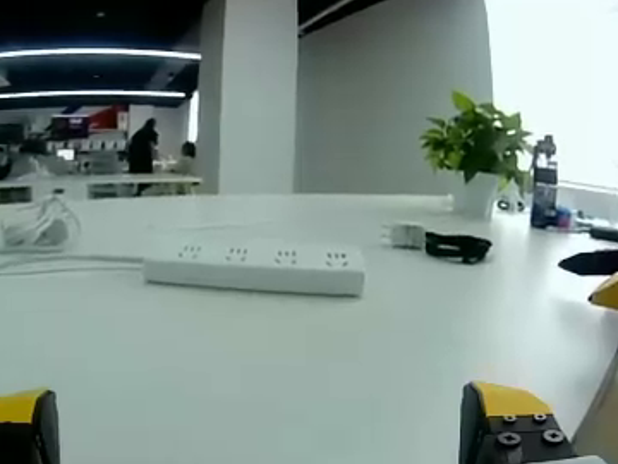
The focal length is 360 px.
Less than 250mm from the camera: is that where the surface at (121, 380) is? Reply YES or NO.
YES

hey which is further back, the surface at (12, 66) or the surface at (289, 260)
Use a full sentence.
Ranking the surface at (12, 66) and the surface at (289, 260) by depth, the farther comes out as the surface at (12, 66).

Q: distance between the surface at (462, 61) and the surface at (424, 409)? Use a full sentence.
The Euclidean distance from the surface at (462, 61) to the surface at (424, 409) measures 2805mm.

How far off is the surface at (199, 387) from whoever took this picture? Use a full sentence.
The photo places the surface at (199, 387) at a depth of 161mm.

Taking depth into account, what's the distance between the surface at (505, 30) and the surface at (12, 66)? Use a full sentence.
The Euclidean distance from the surface at (505, 30) to the surface at (12, 66) measures 5849mm.

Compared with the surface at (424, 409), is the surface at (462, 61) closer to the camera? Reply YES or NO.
NO

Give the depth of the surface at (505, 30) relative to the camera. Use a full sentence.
The distance between the lens and the surface at (505, 30) is 2021mm.

